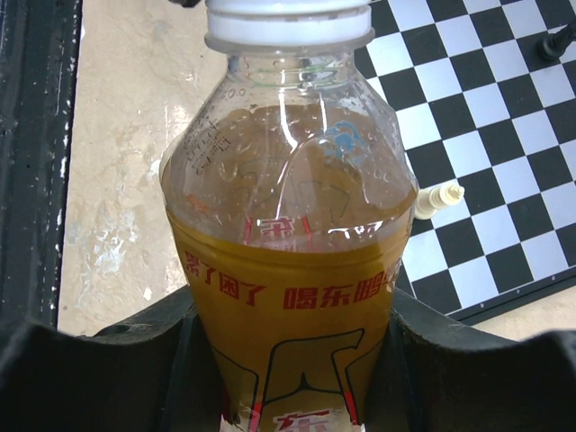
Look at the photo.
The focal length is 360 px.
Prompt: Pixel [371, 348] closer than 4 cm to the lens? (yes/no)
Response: no

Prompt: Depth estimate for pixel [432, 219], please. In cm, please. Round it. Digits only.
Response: 30

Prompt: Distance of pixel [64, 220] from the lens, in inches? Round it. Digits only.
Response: 12

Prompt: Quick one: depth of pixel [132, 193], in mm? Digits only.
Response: 303

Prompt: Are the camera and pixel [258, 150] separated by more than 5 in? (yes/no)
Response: no

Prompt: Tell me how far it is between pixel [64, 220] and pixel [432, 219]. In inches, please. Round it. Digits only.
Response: 12

